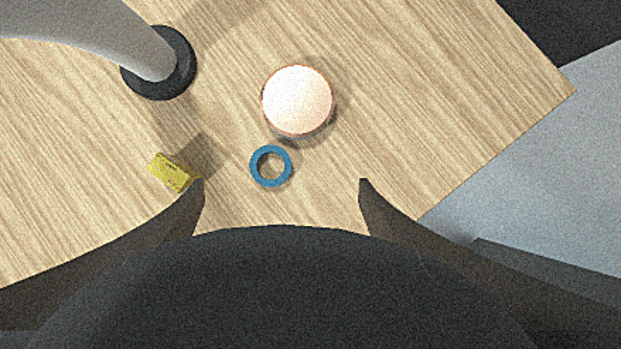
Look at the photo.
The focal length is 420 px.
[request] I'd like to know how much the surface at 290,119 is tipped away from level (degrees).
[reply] 0
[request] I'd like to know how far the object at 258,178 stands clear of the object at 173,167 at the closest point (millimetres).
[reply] 58
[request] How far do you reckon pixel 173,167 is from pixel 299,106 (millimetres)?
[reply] 152
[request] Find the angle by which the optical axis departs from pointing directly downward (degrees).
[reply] 2
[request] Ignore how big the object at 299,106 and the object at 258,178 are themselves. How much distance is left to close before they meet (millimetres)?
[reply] 12
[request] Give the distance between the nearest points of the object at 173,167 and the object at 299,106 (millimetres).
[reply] 99
